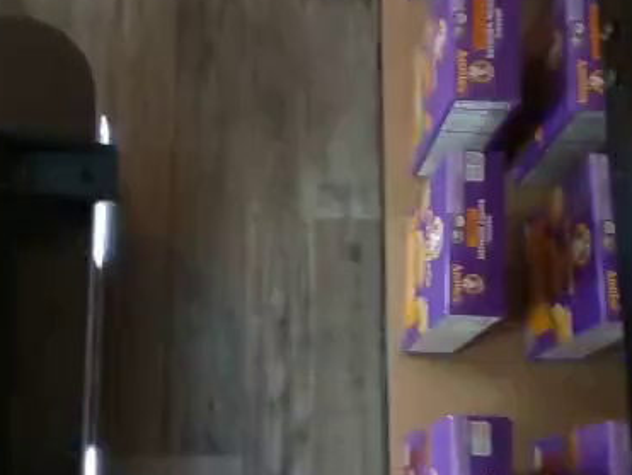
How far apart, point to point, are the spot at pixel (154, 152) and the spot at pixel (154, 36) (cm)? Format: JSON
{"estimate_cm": 13.9}
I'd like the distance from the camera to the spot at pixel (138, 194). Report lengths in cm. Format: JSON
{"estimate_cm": 108.8}
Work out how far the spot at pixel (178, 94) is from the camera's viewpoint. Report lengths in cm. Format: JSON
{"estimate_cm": 112.4}
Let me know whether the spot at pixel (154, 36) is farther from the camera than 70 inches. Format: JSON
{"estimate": false}
